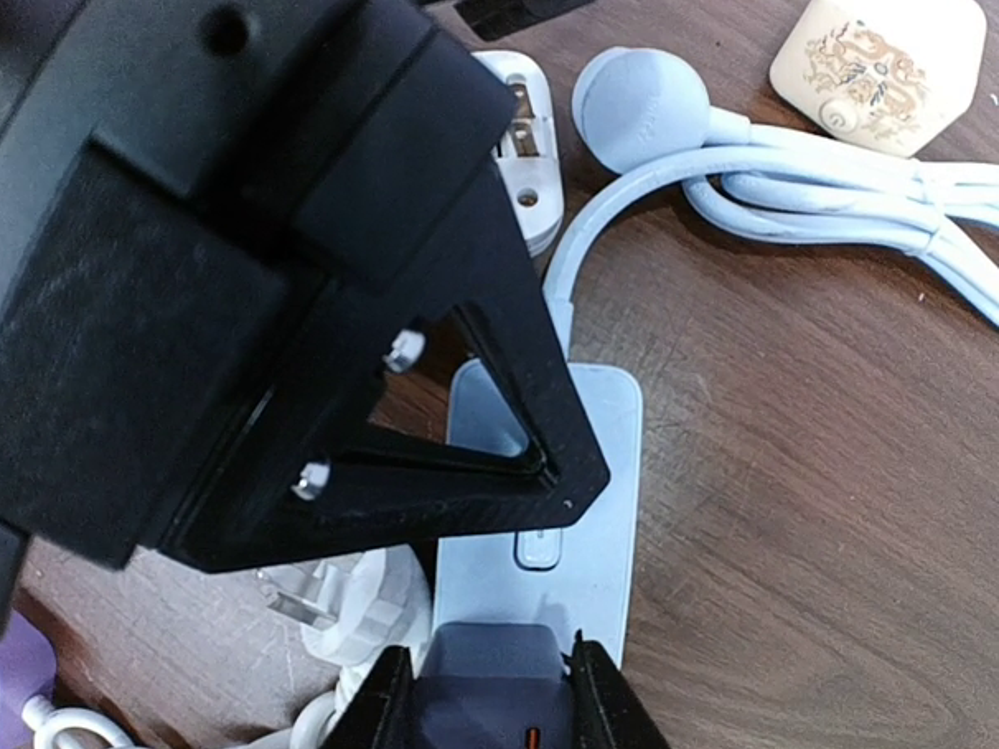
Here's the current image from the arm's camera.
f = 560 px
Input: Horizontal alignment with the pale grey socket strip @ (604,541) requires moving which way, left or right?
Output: Right
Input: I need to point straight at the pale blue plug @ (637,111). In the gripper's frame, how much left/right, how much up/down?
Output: Right: 3.9 cm; up: 9.7 cm
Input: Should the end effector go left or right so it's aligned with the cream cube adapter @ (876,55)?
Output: Right
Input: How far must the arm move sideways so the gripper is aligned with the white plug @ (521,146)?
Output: Right: 0.9 cm
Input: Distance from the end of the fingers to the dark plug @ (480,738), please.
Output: About 1.7 cm
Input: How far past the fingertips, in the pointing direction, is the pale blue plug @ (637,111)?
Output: About 8.4 cm
